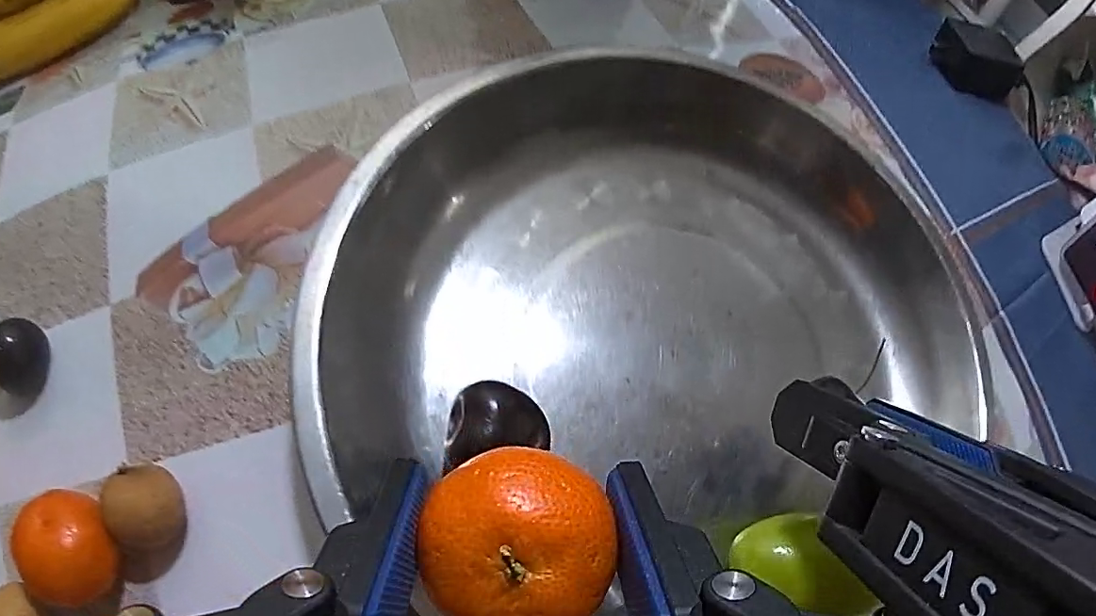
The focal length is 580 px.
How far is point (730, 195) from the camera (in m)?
0.218
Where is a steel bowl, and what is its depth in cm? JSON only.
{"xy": [644, 243], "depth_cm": 20.6}
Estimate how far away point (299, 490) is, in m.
0.161
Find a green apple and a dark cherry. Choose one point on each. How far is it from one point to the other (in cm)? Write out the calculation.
Green apple: at (780, 549), depth ≈ 13.9 cm
Dark cherry: at (492, 413), depth ≈ 15.4 cm
Difference in the image plane ≈ 8.8 cm
Depth difference = 15.4 - 13.9 = 1.5 cm
Distance = √(difference in the image plane² + depth difference²) = √(8.8² + 1.5²) = 8.9 cm
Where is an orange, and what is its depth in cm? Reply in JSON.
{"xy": [518, 528], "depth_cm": 9.8}
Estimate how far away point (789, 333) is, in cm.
19.8
